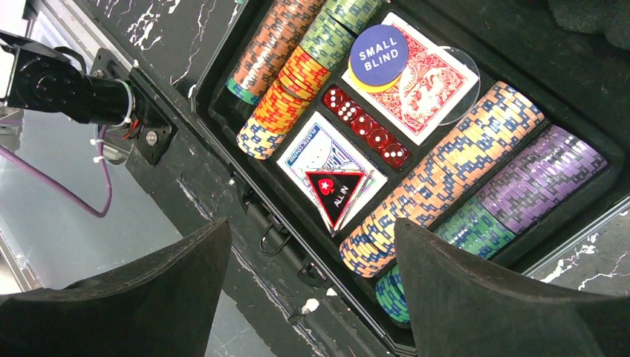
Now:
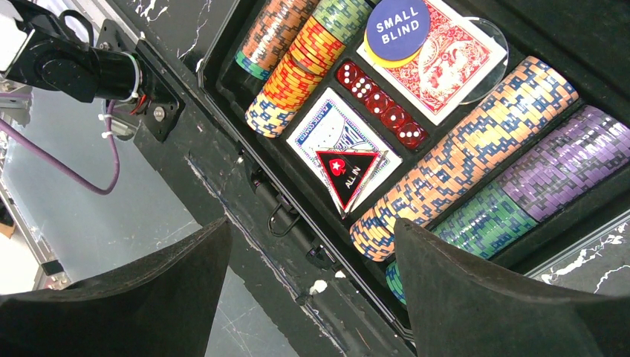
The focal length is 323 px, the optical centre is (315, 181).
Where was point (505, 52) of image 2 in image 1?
[477, 77]
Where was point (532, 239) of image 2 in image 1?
[511, 250]
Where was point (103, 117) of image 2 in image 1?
[95, 141]
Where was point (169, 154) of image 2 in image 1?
[161, 177]
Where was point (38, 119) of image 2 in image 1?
[28, 145]
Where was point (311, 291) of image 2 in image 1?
[303, 311]
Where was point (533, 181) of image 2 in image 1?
[509, 195]
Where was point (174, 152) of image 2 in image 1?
[166, 176]
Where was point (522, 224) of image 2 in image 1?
[501, 237]
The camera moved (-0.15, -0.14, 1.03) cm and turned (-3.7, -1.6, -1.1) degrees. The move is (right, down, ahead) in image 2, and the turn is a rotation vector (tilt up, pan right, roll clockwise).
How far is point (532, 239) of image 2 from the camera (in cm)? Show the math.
In image 1: (511, 250)
Lens distortion: small
Without the rotation = (511, 250) rotated by (3.7, 1.6, 1.1) degrees = (520, 233)
Disparity in x = 520 - 532 = -12 px
Pixels from centre = 520 - 315 = 205 px
Depth = (focal length * move right - pixels from centre * move ahead) / disparity = (323 * (-0.15) - 205 * 1.03) / (-12) = (-48.45 - 211.15) / (-12) = -259.6 / (-12) = 21.6 cm
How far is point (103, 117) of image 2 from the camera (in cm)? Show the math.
In image 1: (95, 141)
Lens distortion: small
Without the rotation = (95, 141) rotated by (3.7, 1.6, 1.1) degrees = (107, 116)
Disparity in x = 107 - 103 = 4 px, too small to triangulate
Estimated depth ~ 49.0 cm
